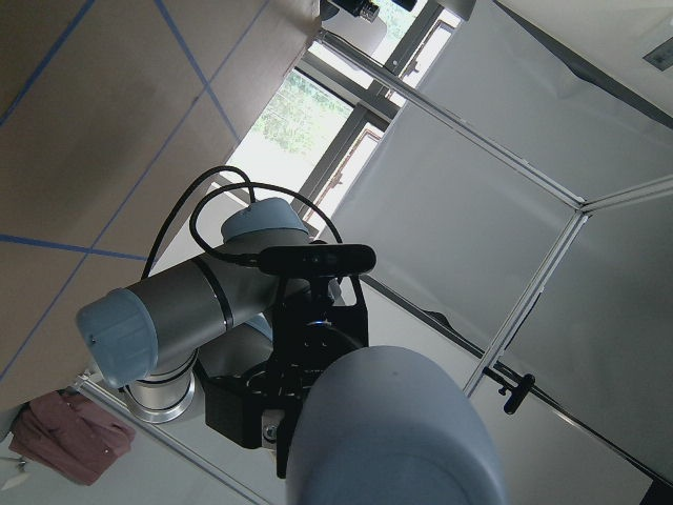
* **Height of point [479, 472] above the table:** 52 cm
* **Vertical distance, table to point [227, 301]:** 35 cm
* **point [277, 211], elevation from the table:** 33 cm
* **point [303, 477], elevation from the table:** 46 cm
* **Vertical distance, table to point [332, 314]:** 44 cm
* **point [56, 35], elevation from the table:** 0 cm
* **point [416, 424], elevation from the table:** 49 cm
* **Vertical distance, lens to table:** 42 cm
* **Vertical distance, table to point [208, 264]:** 32 cm
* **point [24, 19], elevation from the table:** 0 cm
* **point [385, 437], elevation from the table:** 48 cm
